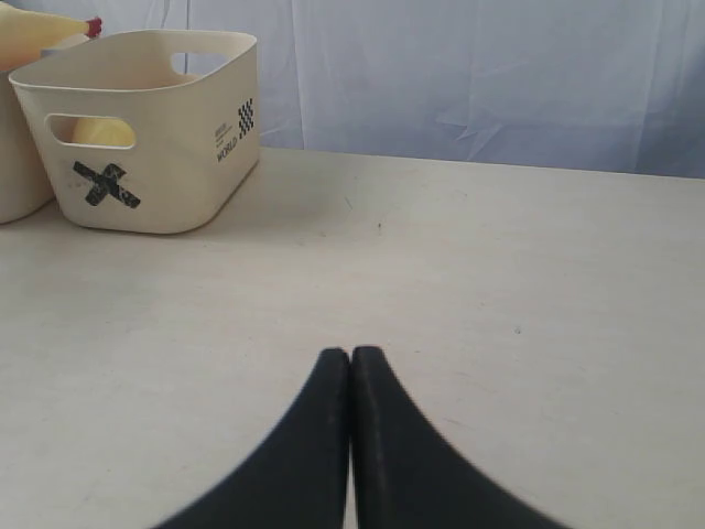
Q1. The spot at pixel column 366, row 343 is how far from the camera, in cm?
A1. 39.0 cm

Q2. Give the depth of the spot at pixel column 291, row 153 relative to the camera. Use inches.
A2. 26.8 in

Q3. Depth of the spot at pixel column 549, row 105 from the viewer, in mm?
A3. 708 mm

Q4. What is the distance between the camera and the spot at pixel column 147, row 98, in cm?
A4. 43.4 cm

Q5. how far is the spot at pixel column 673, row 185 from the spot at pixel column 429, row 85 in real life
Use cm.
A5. 32.2 cm

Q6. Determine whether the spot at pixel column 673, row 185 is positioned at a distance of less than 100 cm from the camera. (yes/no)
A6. yes

